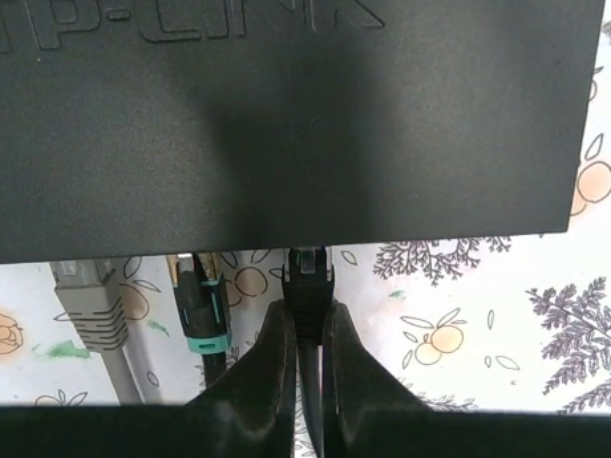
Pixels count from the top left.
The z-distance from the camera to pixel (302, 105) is 98 mm.
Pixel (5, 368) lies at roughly 162 mm from the camera.
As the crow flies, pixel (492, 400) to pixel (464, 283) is 46 mm.
